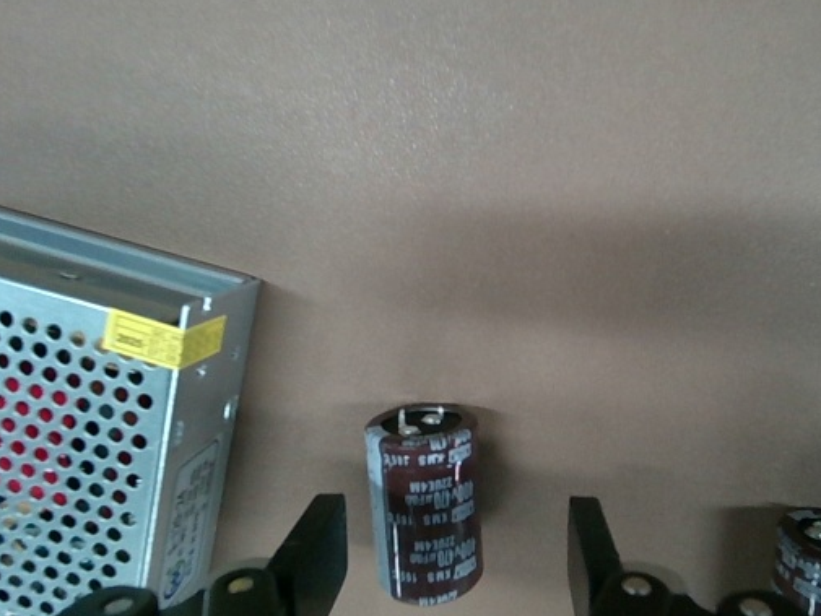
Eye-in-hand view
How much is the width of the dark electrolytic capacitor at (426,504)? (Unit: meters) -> About 0.027 m
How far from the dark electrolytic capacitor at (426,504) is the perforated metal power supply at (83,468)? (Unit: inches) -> About 3.4 in
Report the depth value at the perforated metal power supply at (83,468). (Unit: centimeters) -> About 15.5 cm
